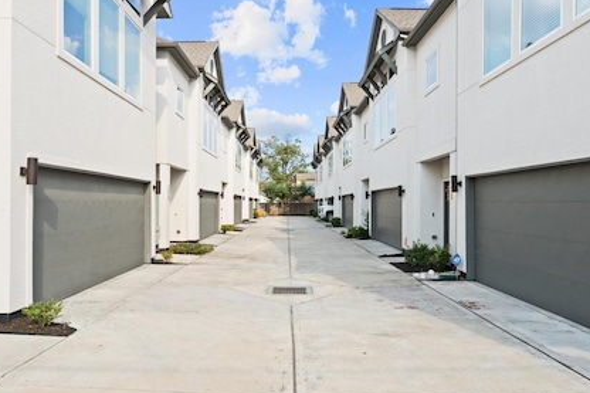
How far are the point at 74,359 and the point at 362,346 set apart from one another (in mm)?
3287

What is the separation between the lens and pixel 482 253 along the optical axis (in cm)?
942

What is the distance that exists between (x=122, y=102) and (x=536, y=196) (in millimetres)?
8573

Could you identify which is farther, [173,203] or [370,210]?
[370,210]

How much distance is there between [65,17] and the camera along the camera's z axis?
7.23 m

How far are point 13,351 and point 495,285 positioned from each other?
8233mm

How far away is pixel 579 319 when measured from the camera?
6.28 meters

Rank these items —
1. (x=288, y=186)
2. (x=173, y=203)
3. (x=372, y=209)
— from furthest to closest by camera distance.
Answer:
(x=288, y=186)
(x=372, y=209)
(x=173, y=203)

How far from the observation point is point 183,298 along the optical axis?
301 inches

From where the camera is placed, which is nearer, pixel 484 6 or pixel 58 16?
pixel 58 16

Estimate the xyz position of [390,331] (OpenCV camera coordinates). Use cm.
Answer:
(129, 184, 594)

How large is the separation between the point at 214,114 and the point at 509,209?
1558cm

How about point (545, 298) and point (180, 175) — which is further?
point (180, 175)

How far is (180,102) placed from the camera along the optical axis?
1568cm

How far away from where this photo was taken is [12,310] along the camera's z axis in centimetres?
586

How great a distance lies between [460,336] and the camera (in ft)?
18.7

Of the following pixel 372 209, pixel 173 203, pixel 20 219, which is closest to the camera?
pixel 20 219

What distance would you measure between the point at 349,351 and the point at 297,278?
488 centimetres

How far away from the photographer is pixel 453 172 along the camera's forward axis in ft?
34.9

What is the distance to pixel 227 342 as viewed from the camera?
5302 mm

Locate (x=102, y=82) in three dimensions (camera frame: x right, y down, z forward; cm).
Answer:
(-390, -229, 865)

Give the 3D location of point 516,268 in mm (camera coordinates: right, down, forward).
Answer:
(3996, 1314, 8027)

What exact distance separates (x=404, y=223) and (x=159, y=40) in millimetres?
9700
